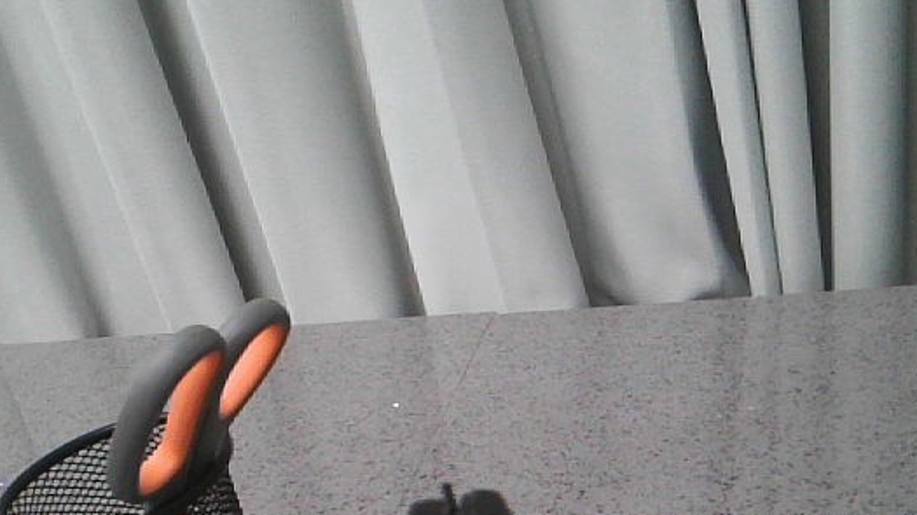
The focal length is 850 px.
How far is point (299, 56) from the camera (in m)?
0.625
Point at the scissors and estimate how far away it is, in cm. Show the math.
Position in the image: (210, 370)
Opposite edges: (130, 500), (236, 313)
Apparent size = √((236 − 130)² + (500 − 313)²) = 215 px
Physical size ≈ 6.8 cm
Depth = focal length × physical size / apparent size = 850 × 6.8 / 215 = 26.9 cm
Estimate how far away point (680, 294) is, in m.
0.656
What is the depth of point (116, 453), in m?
0.261
